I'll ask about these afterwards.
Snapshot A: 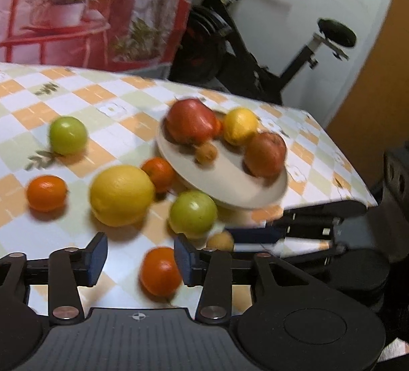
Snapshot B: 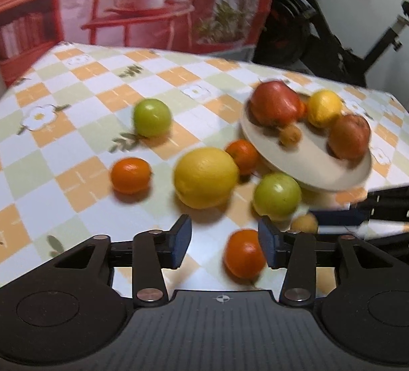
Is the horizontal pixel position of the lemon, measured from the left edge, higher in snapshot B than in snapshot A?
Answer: yes
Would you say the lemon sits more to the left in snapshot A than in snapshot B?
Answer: yes
